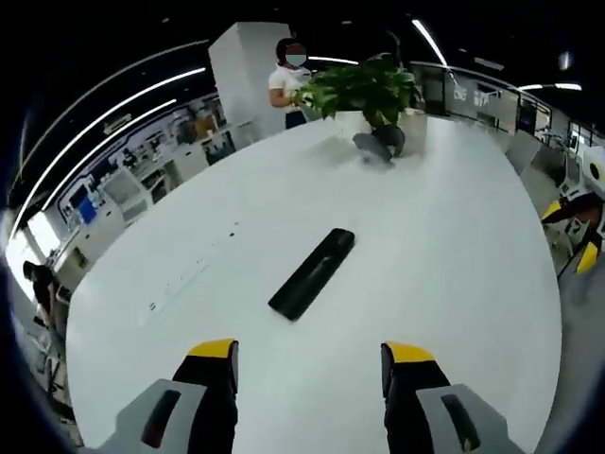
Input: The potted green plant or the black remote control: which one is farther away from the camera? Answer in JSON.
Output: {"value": "potted green plant"}
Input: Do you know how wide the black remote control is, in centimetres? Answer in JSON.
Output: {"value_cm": 4.2}
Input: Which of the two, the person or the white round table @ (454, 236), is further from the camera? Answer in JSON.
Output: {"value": "person"}
